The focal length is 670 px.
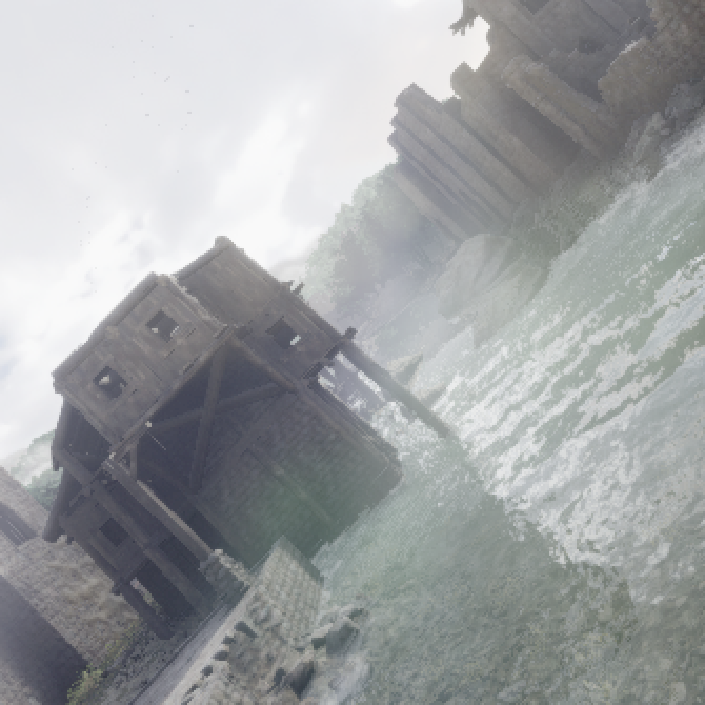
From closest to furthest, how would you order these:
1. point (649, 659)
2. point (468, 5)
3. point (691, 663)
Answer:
1. point (691, 663)
2. point (649, 659)
3. point (468, 5)

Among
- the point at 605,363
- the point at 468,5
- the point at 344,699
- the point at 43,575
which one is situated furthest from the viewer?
the point at 468,5

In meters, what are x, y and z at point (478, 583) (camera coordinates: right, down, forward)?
(2.03, 3.60, 11.06)

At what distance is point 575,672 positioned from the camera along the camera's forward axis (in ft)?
24.0

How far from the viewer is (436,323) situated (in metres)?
55.5

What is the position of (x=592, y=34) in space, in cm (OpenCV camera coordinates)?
(1488, -1974, 3910)

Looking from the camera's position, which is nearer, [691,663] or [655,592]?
[691,663]

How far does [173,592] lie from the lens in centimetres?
2824

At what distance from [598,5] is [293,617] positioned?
130 feet

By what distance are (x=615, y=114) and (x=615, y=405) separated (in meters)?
24.0

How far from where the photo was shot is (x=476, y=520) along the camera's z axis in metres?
13.5

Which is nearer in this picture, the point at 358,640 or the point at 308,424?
the point at 358,640

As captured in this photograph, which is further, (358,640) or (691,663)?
(358,640)

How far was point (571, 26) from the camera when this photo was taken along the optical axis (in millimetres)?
39108

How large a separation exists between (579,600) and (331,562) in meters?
12.7

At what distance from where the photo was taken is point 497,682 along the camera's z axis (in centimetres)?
836

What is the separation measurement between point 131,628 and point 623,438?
2970 cm

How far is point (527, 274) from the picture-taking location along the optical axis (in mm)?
36042

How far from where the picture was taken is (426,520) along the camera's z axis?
16322 millimetres

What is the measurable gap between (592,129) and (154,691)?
30.8 m

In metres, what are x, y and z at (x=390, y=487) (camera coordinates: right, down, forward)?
(1.30, 4.28, 22.69)

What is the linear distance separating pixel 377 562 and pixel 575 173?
2919cm

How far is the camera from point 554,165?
3890 centimetres
